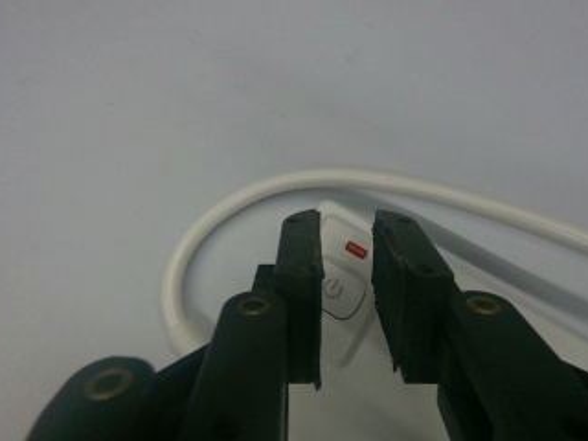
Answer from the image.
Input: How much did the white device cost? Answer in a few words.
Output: Can't tell from the photo.
Input: I need to know if the point at (340, 294) is closer than 12 cm to the camera.
Output: yep
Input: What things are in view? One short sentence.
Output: A dark two-fingered gripper, a white device with a power symbol and a small red part, and a white cord on a pale surface.
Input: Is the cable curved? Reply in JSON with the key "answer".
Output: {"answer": "yes"}
Input: Determine whether the surface at (162, 248) is positioned at a distance of less than 20 cm from the camera.
Output: yep
Input: Camera distance of the surface at (2, 111) in centimeters? Answer in a sentence.
Output: The camera is separated from the surface at (2, 111) by 18.9 cm.
